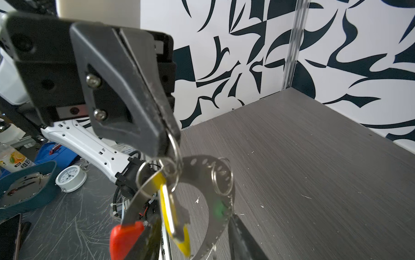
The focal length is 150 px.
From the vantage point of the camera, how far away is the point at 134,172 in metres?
0.375

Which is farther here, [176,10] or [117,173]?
[176,10]

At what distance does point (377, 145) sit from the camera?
0.510 m

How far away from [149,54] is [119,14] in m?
0.048

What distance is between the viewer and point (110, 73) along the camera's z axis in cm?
7.1

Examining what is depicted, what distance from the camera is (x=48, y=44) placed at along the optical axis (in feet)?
0.249

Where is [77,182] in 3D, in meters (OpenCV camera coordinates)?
(-0.476, 0.178, 0.521)

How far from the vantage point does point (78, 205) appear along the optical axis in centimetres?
48.0

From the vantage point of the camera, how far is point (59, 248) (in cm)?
39.2

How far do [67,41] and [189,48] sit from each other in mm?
564

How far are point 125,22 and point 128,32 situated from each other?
0.031m

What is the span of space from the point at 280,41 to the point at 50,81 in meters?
0.827

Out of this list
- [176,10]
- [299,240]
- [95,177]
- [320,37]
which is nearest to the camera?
[299,240]

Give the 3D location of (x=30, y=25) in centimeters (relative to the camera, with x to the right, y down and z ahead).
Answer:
(-8.6, -4.8, 6.9)

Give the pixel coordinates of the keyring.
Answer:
[213, 180]

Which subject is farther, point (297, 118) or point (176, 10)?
point (297, 118)

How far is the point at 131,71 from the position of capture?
0.073 meters

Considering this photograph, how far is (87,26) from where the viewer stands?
7.8cm
